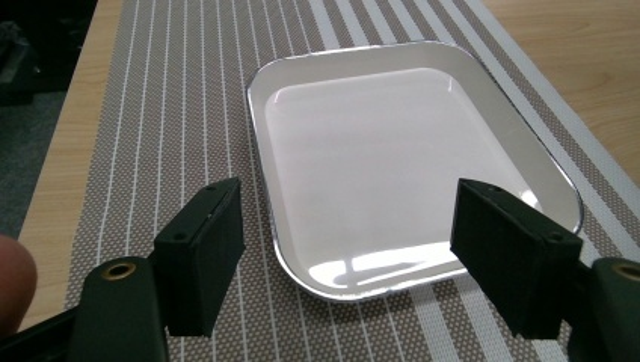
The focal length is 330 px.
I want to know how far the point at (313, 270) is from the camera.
It's roughly 15.4 centimetres from the lens.
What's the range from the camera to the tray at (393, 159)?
The tray at (393, 159) sits about 19.0 centimetres away.
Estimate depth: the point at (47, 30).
About 107.7 centimetres.
